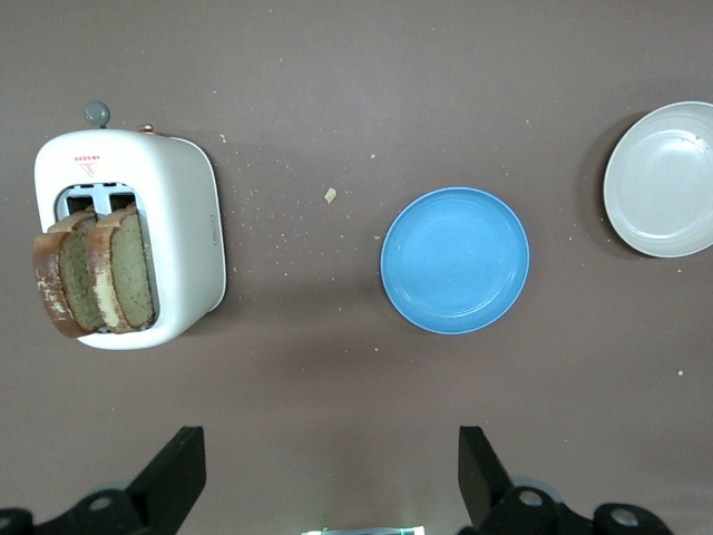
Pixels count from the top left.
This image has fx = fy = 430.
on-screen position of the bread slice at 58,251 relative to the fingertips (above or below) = Above.
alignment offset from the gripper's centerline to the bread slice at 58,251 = Left by 242 millimeters; up by 63 millimeters.
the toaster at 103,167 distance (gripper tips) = 373 millimeters.
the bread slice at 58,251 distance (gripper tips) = 320 millimeters.
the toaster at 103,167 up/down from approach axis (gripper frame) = Up by 140 millimeters.
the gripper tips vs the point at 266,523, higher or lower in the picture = Higher.
